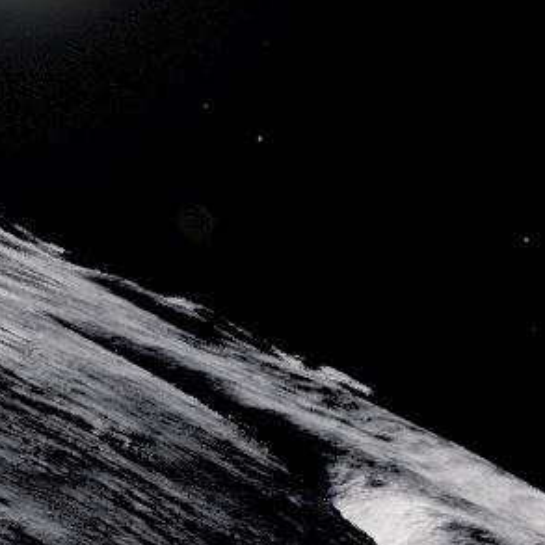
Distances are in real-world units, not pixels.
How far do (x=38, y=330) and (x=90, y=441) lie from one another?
15.8 metres

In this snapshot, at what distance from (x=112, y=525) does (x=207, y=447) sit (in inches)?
541

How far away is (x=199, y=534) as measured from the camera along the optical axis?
16.7 meters

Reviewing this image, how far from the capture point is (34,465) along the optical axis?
546 inches

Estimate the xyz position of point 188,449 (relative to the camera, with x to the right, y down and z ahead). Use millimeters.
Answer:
(-3631, 7753, 24765)

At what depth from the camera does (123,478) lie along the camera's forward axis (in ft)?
55.5

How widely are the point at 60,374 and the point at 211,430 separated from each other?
9.67 metres

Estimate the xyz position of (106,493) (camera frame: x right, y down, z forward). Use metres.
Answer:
(-4.41, 5.96, 15.10)

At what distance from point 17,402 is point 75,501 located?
543cm

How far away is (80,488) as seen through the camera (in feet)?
47.1

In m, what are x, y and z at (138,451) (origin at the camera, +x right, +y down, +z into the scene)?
(-4.77, 6.45, 20.36)

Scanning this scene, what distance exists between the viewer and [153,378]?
37.3 m

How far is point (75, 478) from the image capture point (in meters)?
14.7

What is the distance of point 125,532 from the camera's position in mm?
13580

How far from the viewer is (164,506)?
17.0 m

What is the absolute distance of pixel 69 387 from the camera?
75.3 ft
